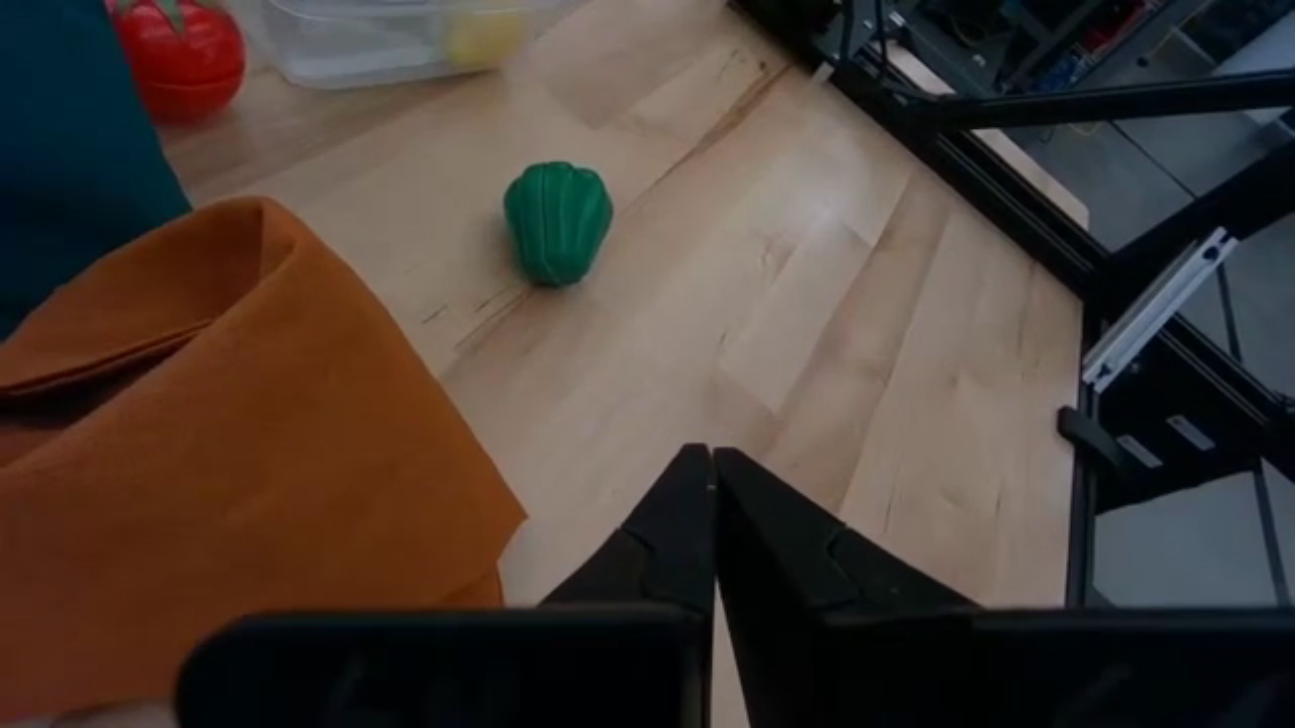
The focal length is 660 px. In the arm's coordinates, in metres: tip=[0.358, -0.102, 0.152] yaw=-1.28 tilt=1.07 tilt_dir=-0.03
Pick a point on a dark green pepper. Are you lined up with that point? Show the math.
Dark green pepper: pixel (557, 219)
Spot straight below the gripper: (454, 663)
Offset right in the image ≈ 0.002 m
Offset up in the image ≈ 0.177 m
Image right, in the arm's axes = (cos(yaw), sin(yaw)) = (cos(-1.28), sin(-1.28)) = (0.287, -0.958)
Image up, in the arm's axes = (-sin(yaw), cos(yaw)) = (0.958, 0.287)
Move = offset right · image right + offset up · image up = 0.002 · (0.287, -0.958) + 0.177 · (0.958, 0.287) = (0.170, 0.049) m
New position = tip + move = (0.358, -0.102) + (0.170, 0.049) = (0.528, -0.053) m
Distance to move = √(0.170² + 0.049²) = 0.177 m
Lined up (within 0.02 m)? 0.177 ≥ 0.02, so no
